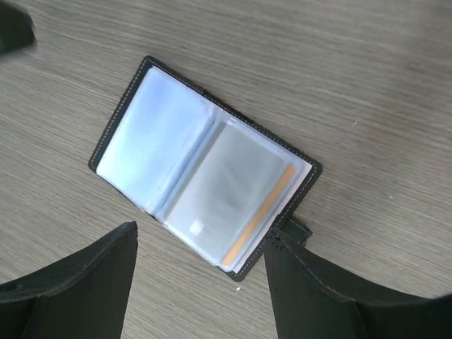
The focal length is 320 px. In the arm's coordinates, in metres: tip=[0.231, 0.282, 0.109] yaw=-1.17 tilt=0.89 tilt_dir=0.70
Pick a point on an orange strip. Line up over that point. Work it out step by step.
Orange strip: at (284, 180)
Going straight down, the gripper lands at: (239, 217)
Error right in the image ~ 0.029 m
Error up in the image ~ 0.026 m
Image right, in the arm's axes = (cos(yaw), sin(yaw)) = (cos(-1.17), sin(-1.17)) = (0.390, -0.921)
Image up, in the arm's axes = (-sin(yaw), cos(yaw)) = (0.921, 0.390)
Move = error right * image right + error up * image up = 0.029 * (0.390, -0.921) + 0.026 * (0.921, 0.390) = (0.035, -0.017) m
Goal = tip + move = (0.231, 0.282) + (0.035, -0.017) = (0.266, 0.265) m
Distance to move = sqrt(0.035**2 + (-0.017)**2) = 0.039 m
Lined up before the move (within 0.02 m)? 0.039 >= 0.02, so no
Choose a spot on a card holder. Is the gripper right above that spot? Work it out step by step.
Card holder: at (192, 162)
Going straight down, the gripper lands at: (239, 217)
Error right in the image ~ -0.036 m
Error up in the image ~ 0.039 m
Image right, in the arm's axes = (cos(yaw), sin(yaw)) = (cos(-1.17), sin(-1.17)) = (0.390, -0.921)
Image up, in the arm's axes = (-sin(yaw), cos(yaw)) = (0.921, 0.390)
Move = error right * image right + error up * image up = -0.036 * (0.390, -0.921) + 0.039 * (0.921, 0.390) = (0.022, 0.048) m
Goal = tip + move = (0.231, 0.282) + (0.022, 0.048) = (0.253, 0.330) m
Distance to move = sqrt(0.022**2 + 0.048**2) = 0.053 m
Lined up (within 0.02 m)? 0.053 >= 0.02, so no
